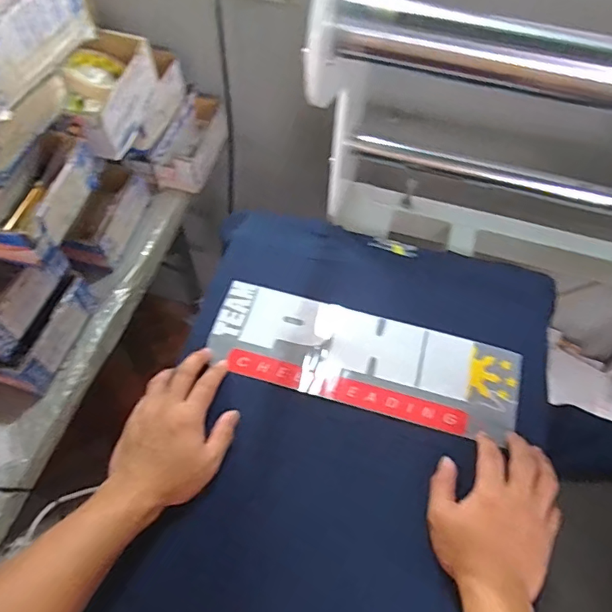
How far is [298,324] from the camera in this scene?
0.585 meters

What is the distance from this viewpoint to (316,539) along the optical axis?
449 millimetres

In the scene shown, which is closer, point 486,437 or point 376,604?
point 376,604

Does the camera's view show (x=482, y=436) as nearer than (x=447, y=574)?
No

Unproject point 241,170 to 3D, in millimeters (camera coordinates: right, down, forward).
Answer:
(-121, -253, 934)

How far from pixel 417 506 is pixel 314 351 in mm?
194

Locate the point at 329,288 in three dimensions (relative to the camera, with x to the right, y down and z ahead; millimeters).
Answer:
(31, -22, 646)

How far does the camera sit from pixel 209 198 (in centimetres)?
125.6

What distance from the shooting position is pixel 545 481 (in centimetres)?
47.3

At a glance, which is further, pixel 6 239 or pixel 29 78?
pixel 6 239

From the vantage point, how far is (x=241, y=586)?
1.430 ft

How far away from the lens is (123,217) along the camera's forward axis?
782 mm

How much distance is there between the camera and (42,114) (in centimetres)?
57.8

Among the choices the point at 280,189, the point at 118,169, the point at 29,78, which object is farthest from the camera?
the point at 280,189

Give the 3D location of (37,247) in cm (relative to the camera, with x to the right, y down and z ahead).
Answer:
(-30.5, -6.6, 56.7)

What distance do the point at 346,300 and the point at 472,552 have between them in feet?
1.050

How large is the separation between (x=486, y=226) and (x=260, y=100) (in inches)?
17.67

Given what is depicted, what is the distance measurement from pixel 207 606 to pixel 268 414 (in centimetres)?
18.0

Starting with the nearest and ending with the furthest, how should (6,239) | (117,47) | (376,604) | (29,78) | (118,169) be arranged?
(376,604) < (29,78) < (6,239) < (117,47) < (118,169)

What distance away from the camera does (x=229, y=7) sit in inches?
29.15

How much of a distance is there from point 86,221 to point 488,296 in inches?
24.74

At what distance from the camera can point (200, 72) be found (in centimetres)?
89.5

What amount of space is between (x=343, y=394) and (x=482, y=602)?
226mm
